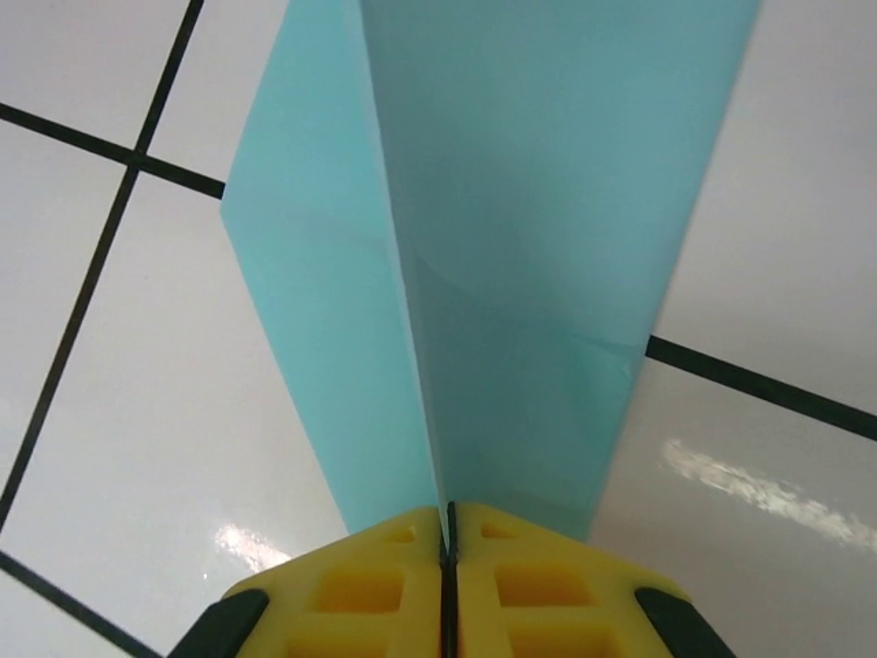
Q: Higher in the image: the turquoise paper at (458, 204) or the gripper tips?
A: the turquoise paper at (458, 204)
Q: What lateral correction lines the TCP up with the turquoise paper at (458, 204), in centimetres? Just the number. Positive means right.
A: 0.2
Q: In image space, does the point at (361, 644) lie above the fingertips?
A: no
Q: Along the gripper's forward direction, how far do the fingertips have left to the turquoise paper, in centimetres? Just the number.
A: 3.9
